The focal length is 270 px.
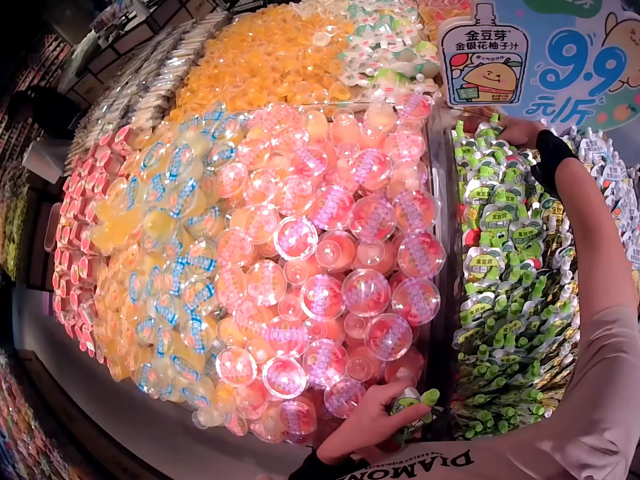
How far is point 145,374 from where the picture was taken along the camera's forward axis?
45.6 cm

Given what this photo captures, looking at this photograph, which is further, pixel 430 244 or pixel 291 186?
pixel 291 186

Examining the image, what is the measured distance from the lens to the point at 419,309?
0.367 m

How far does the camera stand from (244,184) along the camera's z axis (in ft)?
1.540

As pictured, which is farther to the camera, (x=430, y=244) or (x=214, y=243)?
(x=214, y=243)

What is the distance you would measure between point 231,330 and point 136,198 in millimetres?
321

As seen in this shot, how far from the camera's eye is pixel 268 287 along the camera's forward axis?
1.414 ft

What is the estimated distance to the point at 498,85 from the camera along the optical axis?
0.358 metres

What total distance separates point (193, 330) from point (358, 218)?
13.98 inches

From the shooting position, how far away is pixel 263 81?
0.611m

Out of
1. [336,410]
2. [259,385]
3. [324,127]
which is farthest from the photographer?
[324,127]

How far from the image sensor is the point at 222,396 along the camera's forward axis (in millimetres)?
442

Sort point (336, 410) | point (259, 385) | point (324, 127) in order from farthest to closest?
point (324, 127), point (259, 385), point (336, 410)

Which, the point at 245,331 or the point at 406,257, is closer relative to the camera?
the point at 406,257

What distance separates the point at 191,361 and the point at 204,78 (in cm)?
82.8

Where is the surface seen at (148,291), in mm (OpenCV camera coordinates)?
(-366, 106, 470)

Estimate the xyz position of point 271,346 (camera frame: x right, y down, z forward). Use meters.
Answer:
(-0.081, 0.176, 0.409)

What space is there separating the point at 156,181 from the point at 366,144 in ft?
1.388

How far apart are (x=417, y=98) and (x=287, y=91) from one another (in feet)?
1.119

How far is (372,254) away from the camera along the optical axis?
0.410m

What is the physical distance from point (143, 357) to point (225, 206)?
0.424m

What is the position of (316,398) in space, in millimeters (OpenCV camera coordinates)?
(-11, 311, 454)

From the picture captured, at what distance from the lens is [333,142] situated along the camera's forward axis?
1.761ft
